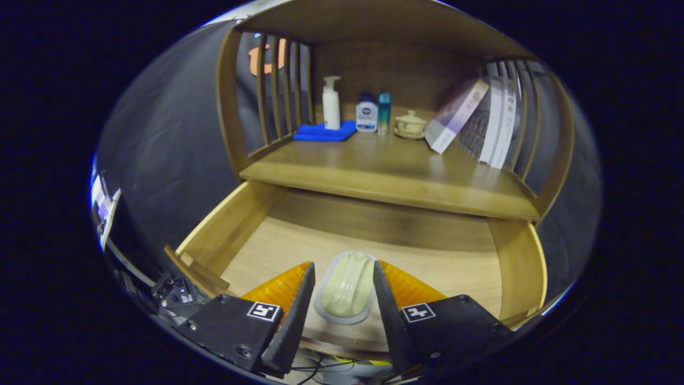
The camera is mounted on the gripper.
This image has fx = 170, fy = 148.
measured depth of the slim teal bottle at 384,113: 42cm
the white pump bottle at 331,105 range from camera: 39cm
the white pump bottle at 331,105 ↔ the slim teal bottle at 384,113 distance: 15cm
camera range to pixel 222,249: 21cm
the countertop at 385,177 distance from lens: 24cm
